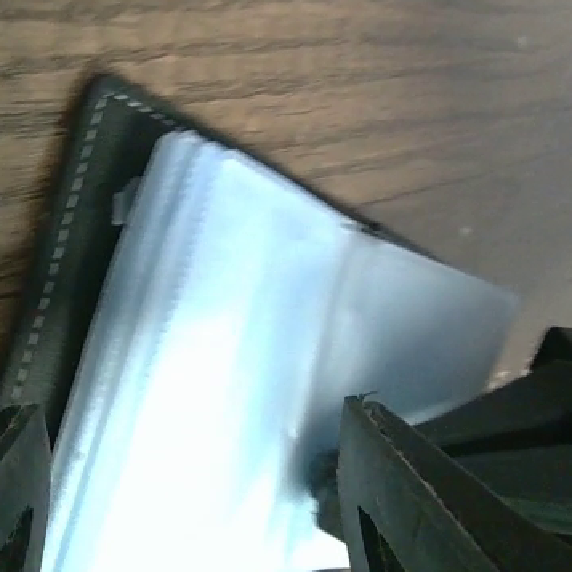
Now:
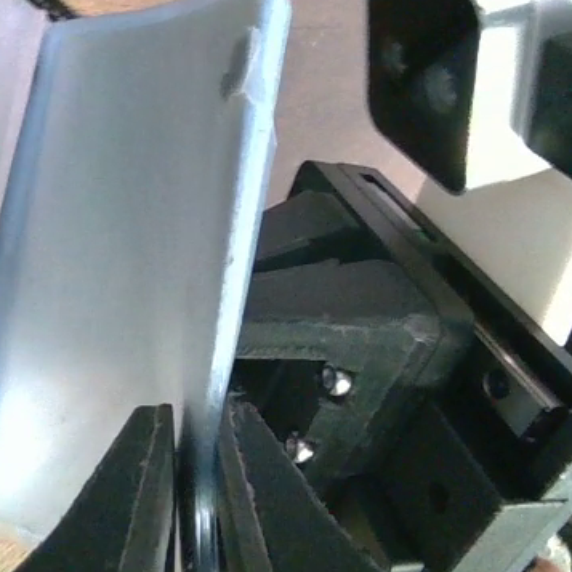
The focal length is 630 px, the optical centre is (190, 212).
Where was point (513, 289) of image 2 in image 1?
out of view
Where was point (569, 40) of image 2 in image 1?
out of view
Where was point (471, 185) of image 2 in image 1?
out of view
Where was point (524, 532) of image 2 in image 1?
out of view
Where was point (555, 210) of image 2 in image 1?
out of view
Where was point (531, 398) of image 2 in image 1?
out of view
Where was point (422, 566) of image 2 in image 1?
out of view
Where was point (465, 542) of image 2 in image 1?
out of view
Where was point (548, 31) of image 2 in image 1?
out of view
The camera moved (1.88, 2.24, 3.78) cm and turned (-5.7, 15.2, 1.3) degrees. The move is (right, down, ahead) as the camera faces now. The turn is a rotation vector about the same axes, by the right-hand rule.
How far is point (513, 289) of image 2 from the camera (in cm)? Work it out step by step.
In image 1: out of view, so can't triangulate
Depth by eye ≈ 13.4 cm
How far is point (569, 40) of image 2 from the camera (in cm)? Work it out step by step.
In image 1: out of view, so can't triangulate
Depth by eye ≈ 10.3 cm
